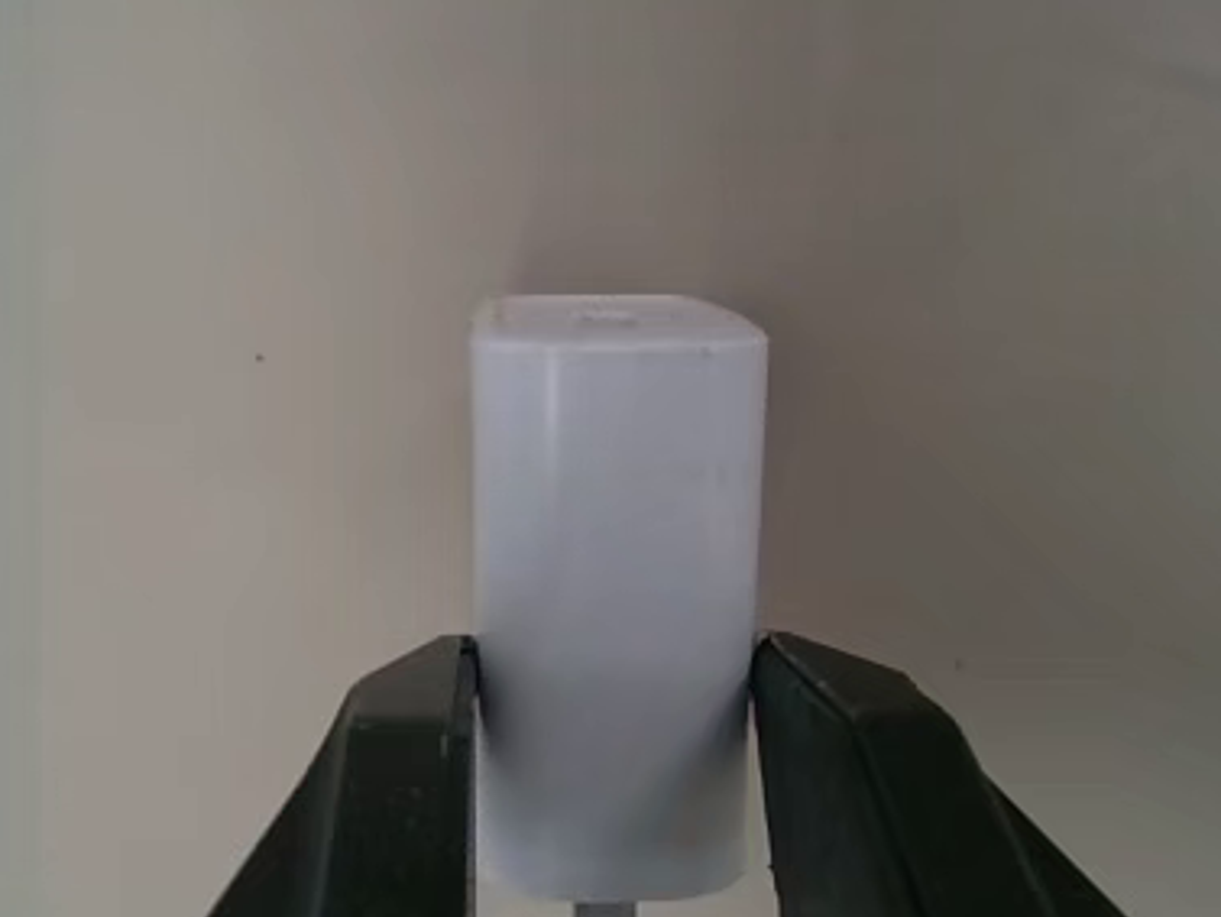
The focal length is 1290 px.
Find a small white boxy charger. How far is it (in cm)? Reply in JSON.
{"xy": [613, 400], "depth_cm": 9.3}
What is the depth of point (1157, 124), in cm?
9.9
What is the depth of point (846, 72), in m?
0.107
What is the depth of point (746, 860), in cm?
10.2
